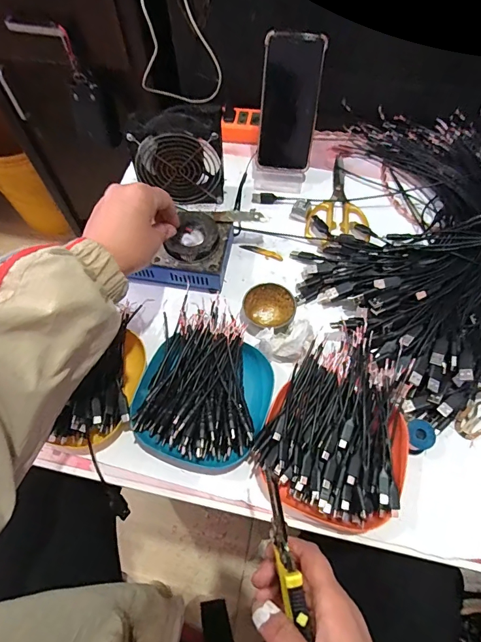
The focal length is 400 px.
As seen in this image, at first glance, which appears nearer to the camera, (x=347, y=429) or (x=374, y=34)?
(x=347, y=429)

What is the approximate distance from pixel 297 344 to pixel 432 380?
5.79 inches

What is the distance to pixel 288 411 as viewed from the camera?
0.400 metres

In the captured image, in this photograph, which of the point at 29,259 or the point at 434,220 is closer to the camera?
the point at 29,259

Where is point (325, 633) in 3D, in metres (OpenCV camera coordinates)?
(0.055, 0.203, 0.259)

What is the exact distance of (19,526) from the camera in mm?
399

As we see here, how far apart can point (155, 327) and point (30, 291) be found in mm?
200

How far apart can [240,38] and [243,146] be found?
14.1cm

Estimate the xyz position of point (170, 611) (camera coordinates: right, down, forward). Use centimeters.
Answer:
(-6.4, 26.8, 36.8)

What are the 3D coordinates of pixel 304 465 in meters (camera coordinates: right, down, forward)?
(0.060, 0.134, 0.370)

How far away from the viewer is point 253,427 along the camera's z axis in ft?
1.335

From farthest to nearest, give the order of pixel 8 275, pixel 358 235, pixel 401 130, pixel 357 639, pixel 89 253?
1. pixel 401 130
2. pixel 358 235
3. pixel 89 253
4. pixel 8 275
5. pixel 357 639

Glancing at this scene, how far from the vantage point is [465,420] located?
1.406 feet

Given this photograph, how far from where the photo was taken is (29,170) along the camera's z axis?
1.034 meters

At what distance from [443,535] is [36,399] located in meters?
0.383

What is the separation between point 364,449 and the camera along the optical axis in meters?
0.370

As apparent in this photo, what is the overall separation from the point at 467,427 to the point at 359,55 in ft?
1.707

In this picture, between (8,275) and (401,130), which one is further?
(401,130)

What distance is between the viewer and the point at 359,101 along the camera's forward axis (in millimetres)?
608

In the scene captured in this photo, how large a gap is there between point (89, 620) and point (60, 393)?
0.175 metres

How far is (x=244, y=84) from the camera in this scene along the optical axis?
60.8 centimetres

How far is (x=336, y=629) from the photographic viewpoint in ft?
0.854

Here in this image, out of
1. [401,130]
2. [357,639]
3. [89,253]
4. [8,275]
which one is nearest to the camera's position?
[357,639]
